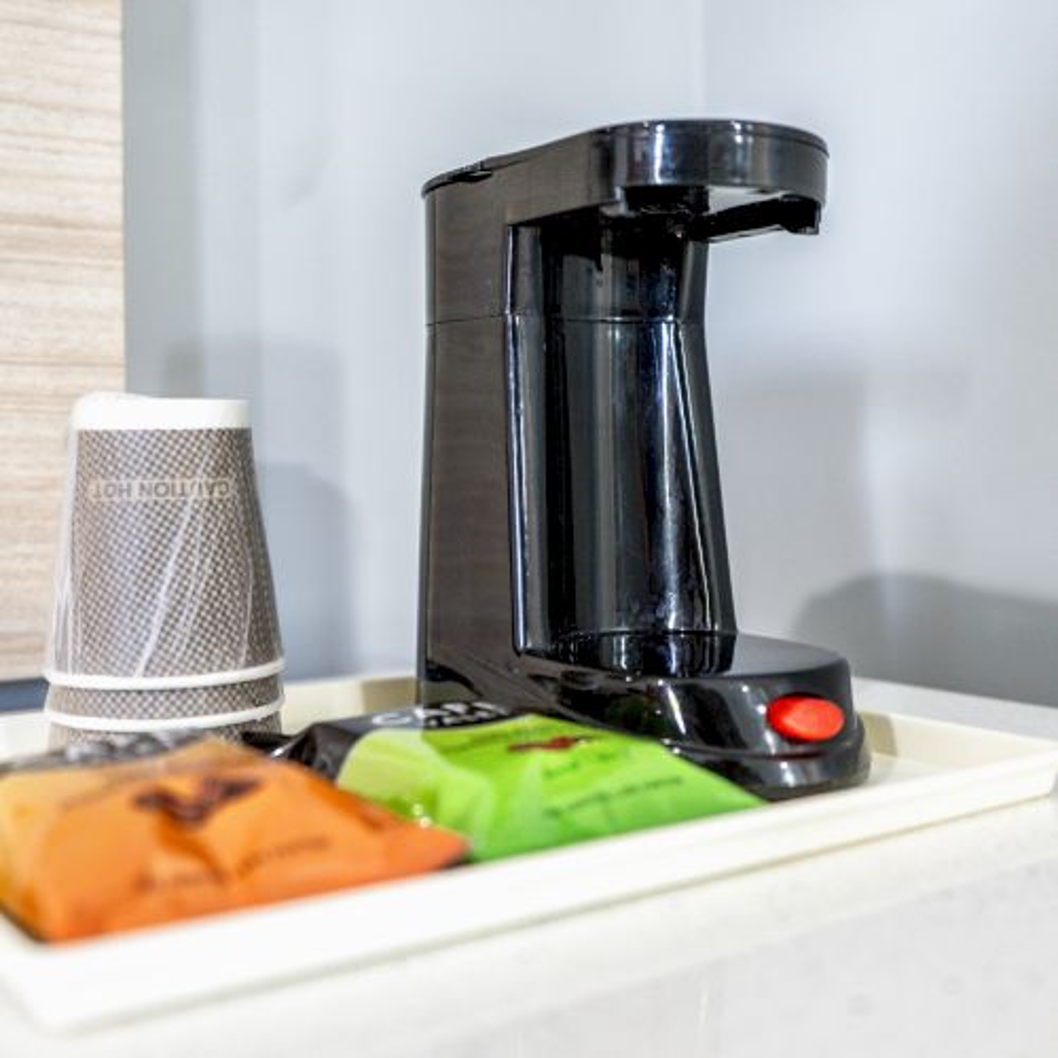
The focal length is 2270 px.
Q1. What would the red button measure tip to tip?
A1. 24 millimeters

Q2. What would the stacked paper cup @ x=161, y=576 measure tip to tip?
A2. 110 millimeters

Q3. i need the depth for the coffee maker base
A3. 725 millimeters

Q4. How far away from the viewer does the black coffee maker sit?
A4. 826 millimeters

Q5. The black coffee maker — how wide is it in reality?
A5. 121 millimeters

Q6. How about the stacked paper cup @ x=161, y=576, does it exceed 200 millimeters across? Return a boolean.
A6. false

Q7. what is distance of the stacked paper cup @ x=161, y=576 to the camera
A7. 752 millimeters

